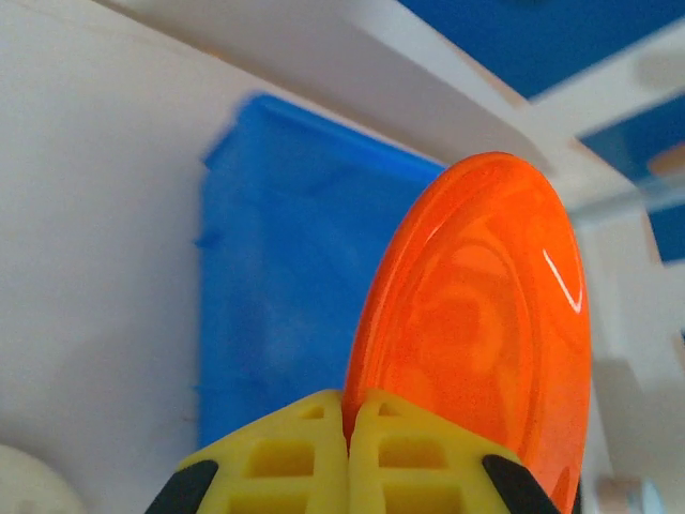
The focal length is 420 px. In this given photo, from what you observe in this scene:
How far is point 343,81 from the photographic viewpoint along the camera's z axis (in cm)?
41.4

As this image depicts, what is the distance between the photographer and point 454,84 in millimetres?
430

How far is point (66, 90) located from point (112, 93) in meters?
0.028

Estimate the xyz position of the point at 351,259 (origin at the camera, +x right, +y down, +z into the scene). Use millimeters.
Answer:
(8, 3, 394)

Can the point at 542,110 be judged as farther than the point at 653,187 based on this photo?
No

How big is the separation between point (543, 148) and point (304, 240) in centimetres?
39.5

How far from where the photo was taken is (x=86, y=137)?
27.2 centimetres

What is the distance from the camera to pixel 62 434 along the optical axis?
0.226 meters

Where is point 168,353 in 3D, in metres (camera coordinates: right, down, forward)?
(-0.113, 0.063, 0.272)

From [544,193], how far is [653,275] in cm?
72.1

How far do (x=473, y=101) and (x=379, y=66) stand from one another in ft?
0.413

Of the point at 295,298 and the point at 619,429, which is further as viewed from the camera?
the point at 619,429

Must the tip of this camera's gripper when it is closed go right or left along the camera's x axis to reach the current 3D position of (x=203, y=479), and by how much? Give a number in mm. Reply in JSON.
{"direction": "left", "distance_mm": 21}

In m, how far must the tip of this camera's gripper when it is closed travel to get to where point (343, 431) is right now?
0.022

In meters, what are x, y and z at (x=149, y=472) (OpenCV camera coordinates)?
(-0.115, 0.129, 0.248)

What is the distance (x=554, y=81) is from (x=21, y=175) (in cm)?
47.3

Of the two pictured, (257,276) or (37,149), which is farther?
(37,149)

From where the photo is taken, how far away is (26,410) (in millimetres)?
218

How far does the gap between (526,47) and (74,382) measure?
1.454 ft

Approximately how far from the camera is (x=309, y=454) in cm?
7.0

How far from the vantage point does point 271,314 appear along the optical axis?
32.2cm

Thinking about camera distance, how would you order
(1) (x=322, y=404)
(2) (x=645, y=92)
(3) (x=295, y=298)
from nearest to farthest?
(1) (x=322, y=404), (3) (x=295, y=298), (2) (x=645, y=92)

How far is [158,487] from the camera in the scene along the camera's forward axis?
249mm

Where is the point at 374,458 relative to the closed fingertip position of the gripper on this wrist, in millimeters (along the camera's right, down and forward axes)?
(3, -4, -30)

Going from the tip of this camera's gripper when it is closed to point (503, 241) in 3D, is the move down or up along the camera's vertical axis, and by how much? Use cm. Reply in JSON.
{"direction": "up", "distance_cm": 4.0}

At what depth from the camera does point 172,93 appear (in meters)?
0.322

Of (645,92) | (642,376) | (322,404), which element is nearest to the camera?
(322,404)
